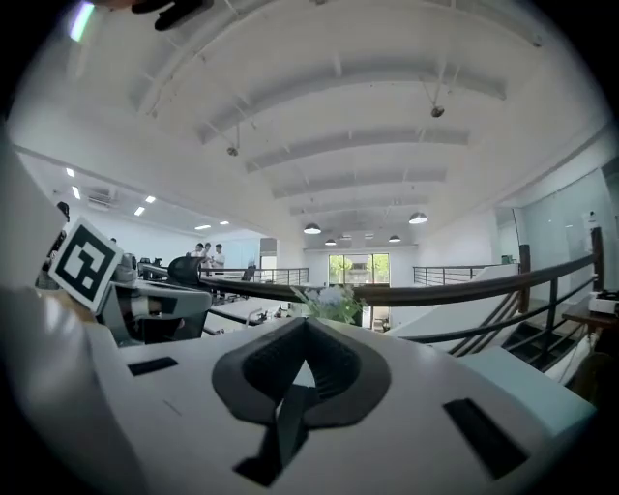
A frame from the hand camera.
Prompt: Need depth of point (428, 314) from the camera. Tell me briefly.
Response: Approximately 1.6 m.

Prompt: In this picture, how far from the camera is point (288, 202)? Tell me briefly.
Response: 5.6 m.

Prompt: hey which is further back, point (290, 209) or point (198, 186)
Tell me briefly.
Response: I think point (290, 209).

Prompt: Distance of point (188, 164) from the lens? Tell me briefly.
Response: Looks like 2.4 m.

